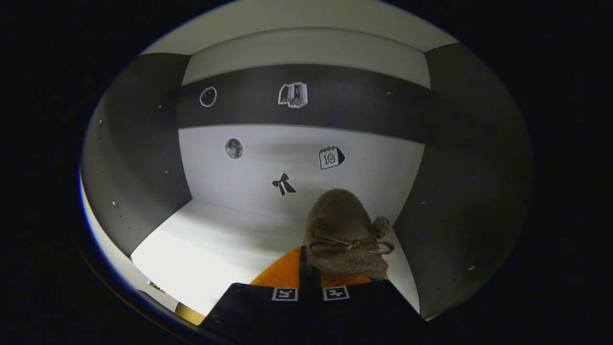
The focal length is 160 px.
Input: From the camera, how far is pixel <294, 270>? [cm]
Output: 9.2 centimetres
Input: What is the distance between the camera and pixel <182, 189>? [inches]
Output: 11.0 inches
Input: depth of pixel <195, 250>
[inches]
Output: 7.2 inches
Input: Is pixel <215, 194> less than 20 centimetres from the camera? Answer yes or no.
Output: no
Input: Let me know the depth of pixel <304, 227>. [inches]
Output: 11.4 inches
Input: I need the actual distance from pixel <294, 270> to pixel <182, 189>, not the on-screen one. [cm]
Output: 35.5 centimetres
